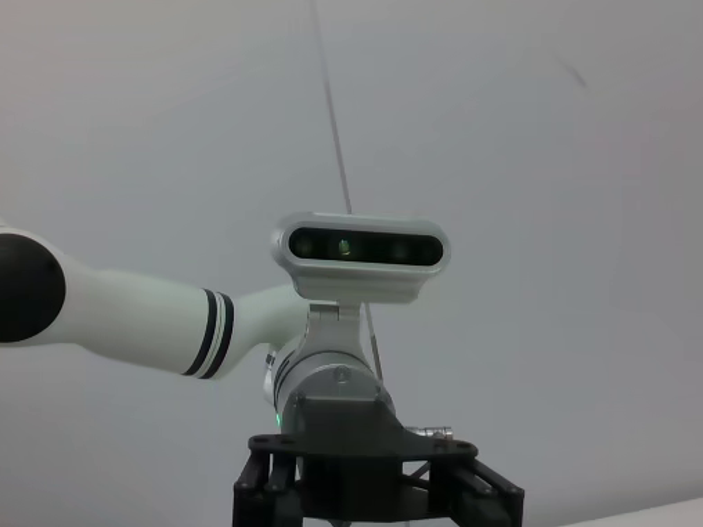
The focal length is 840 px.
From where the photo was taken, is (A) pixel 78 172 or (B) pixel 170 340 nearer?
(B) pixel 170 340

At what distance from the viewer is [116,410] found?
0.819 m

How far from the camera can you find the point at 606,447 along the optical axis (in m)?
0.862

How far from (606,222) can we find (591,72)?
5.86 inches

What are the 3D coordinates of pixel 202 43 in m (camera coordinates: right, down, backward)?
(-0.143, -0.212, -0.812)

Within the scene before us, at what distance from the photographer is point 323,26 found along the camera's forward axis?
82.0cm

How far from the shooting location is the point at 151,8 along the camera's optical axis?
0.806 m

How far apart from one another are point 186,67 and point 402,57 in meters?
0.210

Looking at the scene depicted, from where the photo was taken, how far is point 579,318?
2.802ft

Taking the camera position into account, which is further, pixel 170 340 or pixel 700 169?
pixel 700 169

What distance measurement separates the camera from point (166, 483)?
0.826 m

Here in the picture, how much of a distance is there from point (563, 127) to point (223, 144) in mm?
337

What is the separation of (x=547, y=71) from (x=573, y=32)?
45 millimetres

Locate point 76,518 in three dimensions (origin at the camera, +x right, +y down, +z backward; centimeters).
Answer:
(-26.9, 25.0, -82.0)

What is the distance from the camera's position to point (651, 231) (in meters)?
0.854

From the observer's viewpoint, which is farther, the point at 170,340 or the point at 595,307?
the point at 595,307

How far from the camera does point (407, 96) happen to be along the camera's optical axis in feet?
2.722

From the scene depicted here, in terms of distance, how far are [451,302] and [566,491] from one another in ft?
0.751

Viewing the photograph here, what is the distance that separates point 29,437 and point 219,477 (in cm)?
18.7

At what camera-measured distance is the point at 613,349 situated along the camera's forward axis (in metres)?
0.858

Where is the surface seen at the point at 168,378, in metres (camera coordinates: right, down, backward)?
(-0.180, 0.113, -0.819)
